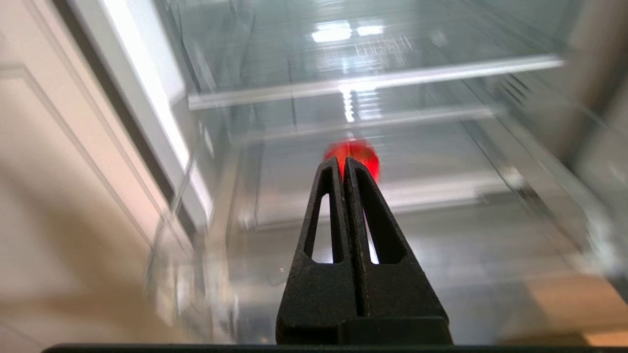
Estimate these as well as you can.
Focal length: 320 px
(1) Report the depth value at point (614, 179).
A: 33.8 cm
B: 70.5 cm
Solution: A: 33.8 cm
(2) Report the depth value at point (591, 39).
A: 64.1 cm
B: 31.7 cm
C: 7.7 cm
D: 15.7 cm
Solution: B: 31.7 cm
(3) Report the depth value at point (596, 137).
A: 34.2 cm
B: 99.4 cm
C: 58.3 cm
Solution: A: 34.2 cm
(4) Report the depth value at point (601, 85).
A: 22.2 cm
B: 46.9 cm
C: 32.2 cm
Solution: C: 32.2 cm
